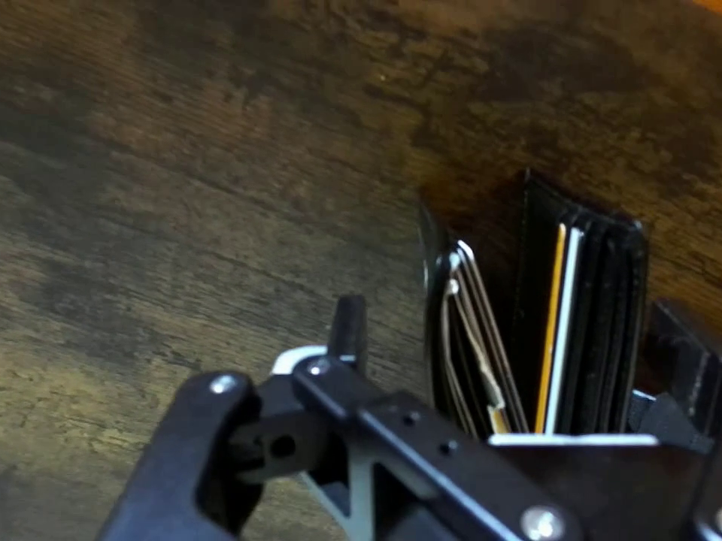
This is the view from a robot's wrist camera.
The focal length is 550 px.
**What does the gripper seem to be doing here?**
Possibly handling an open wallet

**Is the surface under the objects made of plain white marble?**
No, it's dark brown and wood-grained.

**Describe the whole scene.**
A black mechanical gripper with silver screws reaches in from the bottom of the view over a dark brown, wood-grained surface. On the right, what looks like an open black wallet stands on its edge, with folded papers or notes in one part and an orange and a white card edge showing in the other. Another dark object is partly visible at the right edge.

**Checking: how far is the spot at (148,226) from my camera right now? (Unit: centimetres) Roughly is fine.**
23

